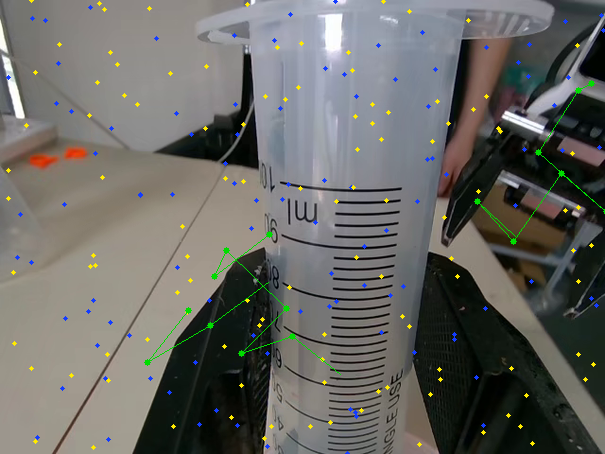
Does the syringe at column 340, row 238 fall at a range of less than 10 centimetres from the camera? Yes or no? Yes
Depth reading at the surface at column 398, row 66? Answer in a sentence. The camera is separated from the surface at column 398, row 66 by 6.2 centimetres.
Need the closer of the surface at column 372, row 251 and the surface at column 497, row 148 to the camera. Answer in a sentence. Of the two, the surface at column 372, row 251 and the surface at column 497, row 148, the one nearest the camera is the surface at column 372, row 251.
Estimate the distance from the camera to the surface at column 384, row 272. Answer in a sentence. The camera is separated from the surface at column 384, row 272 by 7.2 centimetres.
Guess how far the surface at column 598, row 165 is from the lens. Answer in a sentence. The distance between the lens and the surface at column 598, row 165 is 16.3 centimetres.
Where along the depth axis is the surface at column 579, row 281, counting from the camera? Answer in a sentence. The surface at column 579, row 281 appears at a camera distance of 13.2 centimetres.
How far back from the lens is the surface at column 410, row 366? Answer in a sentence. The distance between the camera and the surface at column 410, row 366 comes out to 8.7 centimetres.
